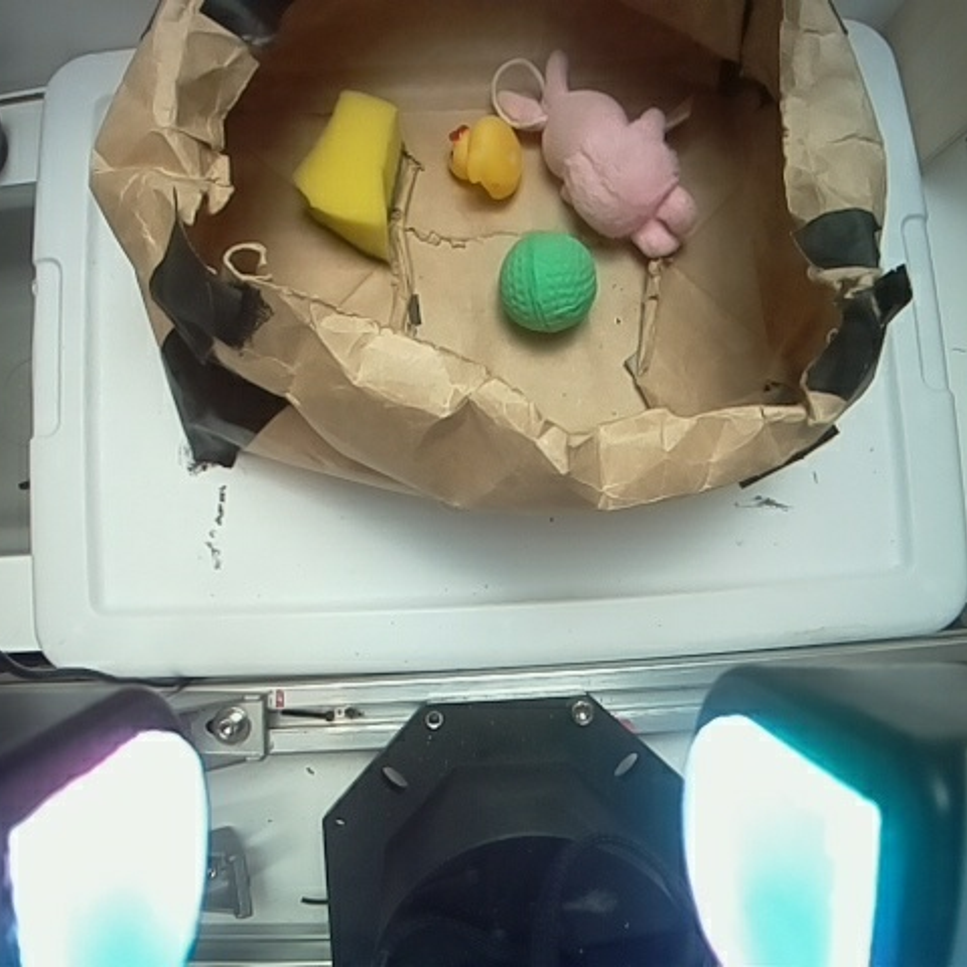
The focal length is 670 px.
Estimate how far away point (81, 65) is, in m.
0.291
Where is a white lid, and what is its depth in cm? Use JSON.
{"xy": [514, 577], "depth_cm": 27.4}
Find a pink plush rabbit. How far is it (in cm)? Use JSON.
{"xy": [619, 164], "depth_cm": 25.8}
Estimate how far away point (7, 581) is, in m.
0.288
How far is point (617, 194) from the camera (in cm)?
26.2
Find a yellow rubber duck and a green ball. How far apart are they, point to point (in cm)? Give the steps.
Yellow rubber duck: at (486, 156), depth: about 27.5 cm
Green ball: at (546, 281), depth: about 25.8 cm
Difference across the image: about 6.2 cm
Depth difference = 27.5 - 25.8 = 1.7 cm
Straight-line distance = sqrt(difference across the image^2 + depth difference^2) = sqrt(6.2^2 + 1.7^2) = 6.4 cm
